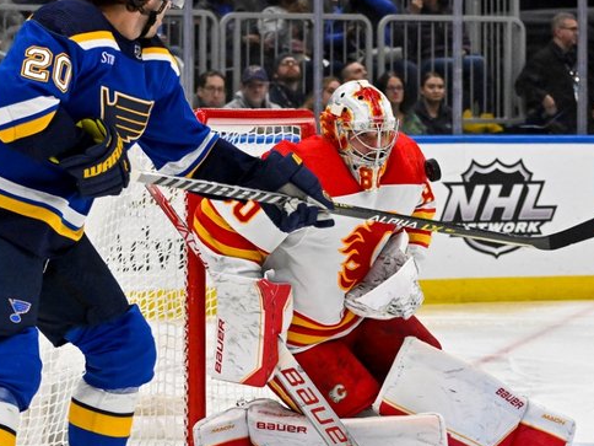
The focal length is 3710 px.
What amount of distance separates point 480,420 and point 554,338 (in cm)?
644

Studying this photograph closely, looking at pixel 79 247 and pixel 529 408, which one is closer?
pixel 79 247

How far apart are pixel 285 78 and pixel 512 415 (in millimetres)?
9108

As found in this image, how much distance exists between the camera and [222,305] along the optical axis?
8.26 m

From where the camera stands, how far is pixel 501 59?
18.4m

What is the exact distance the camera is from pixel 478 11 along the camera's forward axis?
60.4 ft

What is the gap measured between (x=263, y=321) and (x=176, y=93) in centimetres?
103

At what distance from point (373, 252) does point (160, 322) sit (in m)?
1.41

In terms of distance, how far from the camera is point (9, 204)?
6.56 meters

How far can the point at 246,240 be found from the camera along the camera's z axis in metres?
8.29

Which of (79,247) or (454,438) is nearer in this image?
(79,247)

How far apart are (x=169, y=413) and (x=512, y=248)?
8.69 m

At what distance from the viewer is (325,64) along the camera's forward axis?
1781 centimetres

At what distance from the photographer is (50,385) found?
370 inches

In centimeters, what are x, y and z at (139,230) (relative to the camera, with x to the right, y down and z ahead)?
(-42, 2, 989)

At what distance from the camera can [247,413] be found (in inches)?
335

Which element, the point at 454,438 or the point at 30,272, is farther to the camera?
the point at 454,438

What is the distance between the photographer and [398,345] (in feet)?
29.0

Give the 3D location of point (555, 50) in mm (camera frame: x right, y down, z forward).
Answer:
(1281, -852, 18389)

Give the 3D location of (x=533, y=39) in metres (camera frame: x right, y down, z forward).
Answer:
(1.18, -0.91, 18.45)

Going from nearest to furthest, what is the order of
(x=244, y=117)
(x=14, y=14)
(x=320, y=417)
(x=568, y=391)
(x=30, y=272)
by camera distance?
(x=30, y=272)
(x=320, y=417)
(x=244, y=117)
(x=568, y=391)
(x=14, y=14)

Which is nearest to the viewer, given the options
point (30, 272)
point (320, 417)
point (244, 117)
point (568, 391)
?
point (30, 272)

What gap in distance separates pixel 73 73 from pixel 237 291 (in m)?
1.73
